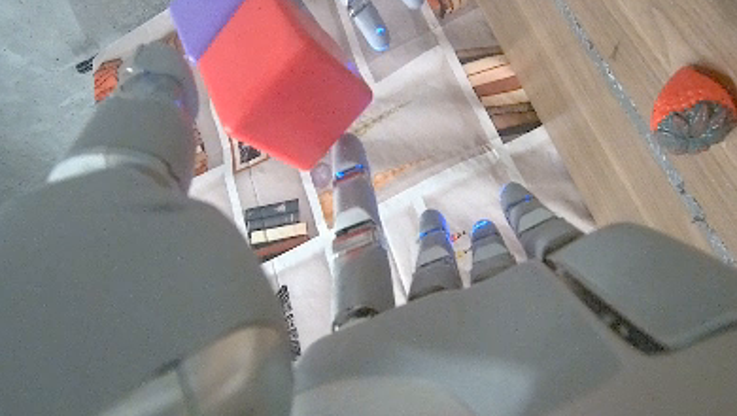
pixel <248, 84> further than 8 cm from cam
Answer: yes
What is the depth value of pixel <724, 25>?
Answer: roughly 20 cm
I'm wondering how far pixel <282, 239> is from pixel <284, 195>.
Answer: roughly 7 cm
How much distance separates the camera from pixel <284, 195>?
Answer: roughly 74 cm
